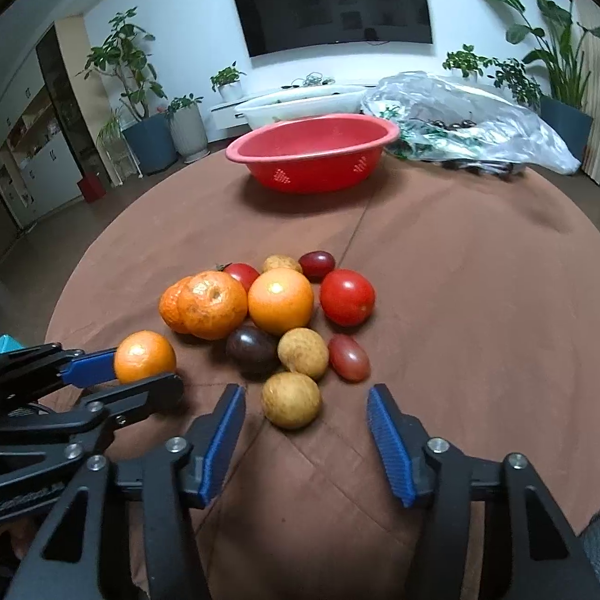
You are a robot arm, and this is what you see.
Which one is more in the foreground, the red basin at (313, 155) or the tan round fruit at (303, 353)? tan round fruit
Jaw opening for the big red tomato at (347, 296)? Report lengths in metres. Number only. 0.032
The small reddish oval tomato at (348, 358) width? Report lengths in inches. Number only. 0.7
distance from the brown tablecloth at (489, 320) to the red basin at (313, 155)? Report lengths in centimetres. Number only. 18.6
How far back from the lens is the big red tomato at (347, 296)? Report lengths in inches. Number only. 6.0
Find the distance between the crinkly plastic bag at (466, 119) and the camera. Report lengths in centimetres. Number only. 31.1
